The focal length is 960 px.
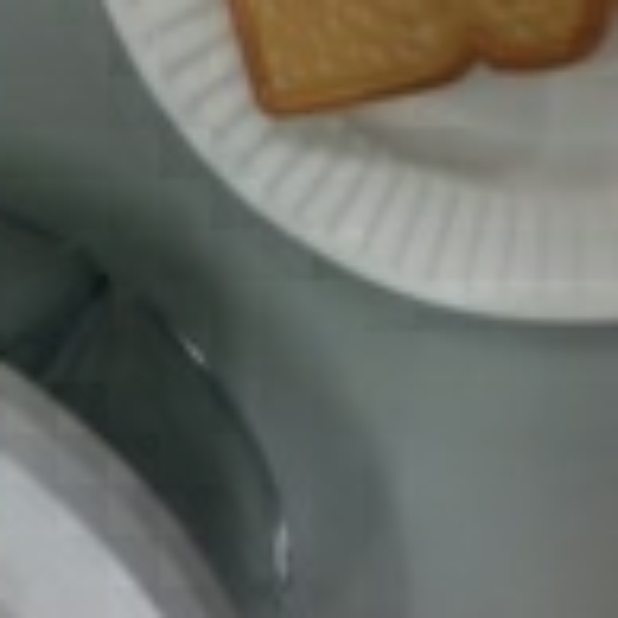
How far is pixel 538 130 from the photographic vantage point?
0.782 ft

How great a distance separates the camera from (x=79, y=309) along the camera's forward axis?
0.28m

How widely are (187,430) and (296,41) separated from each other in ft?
0.43

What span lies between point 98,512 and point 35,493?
13 mm

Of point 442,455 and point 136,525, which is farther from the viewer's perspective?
point 442,455

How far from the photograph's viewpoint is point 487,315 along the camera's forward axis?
0.26 metres

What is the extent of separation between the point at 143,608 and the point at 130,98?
0.13 m

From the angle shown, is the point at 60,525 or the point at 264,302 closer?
the point at 60,525

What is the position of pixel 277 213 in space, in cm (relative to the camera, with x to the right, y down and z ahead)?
(-0.8, -2.4, 24.3)

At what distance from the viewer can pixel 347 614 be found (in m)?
0.32

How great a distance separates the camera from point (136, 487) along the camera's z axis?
208mm

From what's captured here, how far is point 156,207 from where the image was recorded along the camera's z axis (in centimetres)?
26.8

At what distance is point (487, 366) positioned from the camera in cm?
27.0

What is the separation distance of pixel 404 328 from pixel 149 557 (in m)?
0.10

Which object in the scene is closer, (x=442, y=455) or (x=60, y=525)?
(x=60, y=525)

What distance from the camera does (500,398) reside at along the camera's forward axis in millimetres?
274

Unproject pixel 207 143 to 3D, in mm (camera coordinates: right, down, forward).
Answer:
(-25, -41, 239)

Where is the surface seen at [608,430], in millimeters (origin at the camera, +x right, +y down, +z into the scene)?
(85, 34, 272)

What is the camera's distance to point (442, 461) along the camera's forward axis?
0.940ft

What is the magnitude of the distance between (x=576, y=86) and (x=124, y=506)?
0.470 feet

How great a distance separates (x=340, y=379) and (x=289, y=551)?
67 millimetres
